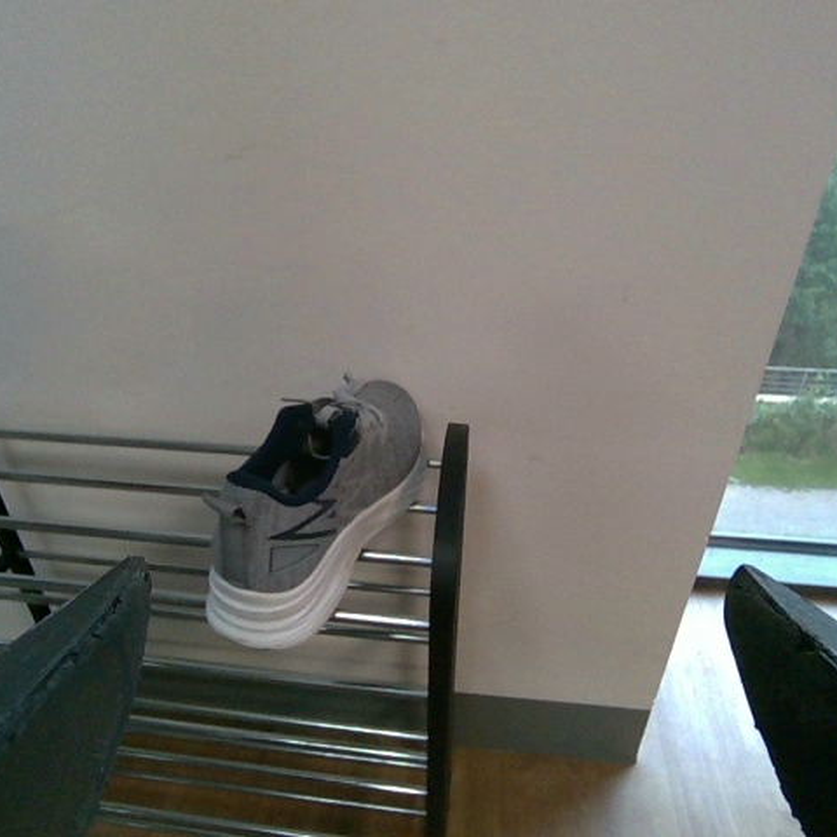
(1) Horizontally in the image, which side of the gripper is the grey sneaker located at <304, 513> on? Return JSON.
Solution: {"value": "left"}
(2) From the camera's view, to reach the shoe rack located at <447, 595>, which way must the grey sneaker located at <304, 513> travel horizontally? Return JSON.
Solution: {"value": "right"}
